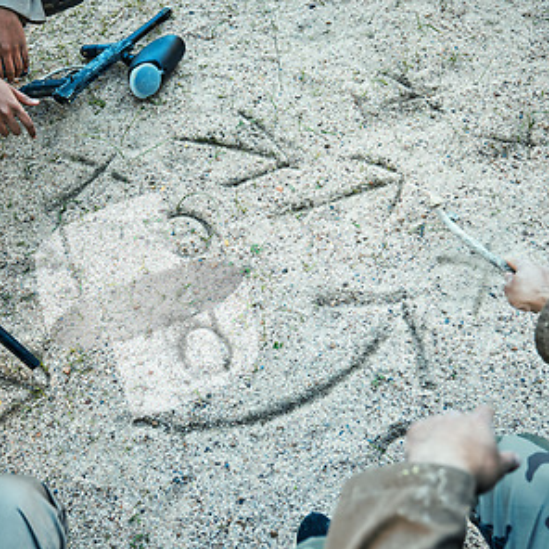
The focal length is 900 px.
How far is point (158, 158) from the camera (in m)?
1.656
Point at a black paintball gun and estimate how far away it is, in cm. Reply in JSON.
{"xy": [78, 80], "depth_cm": 174.3}
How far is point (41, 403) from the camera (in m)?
1.376
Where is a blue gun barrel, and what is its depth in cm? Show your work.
Location: (104, 60)
Edges: (56, 101), (169, 10)
Size in pixels = sqrt((169 - 56)^2 + (101 - 10)^2) = 145 px
True size: about 28.5 cm
Depth = focal length * true size / size in pixels = 900 * 28.5 / 145 = 176.9 cm
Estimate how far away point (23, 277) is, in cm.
152.7
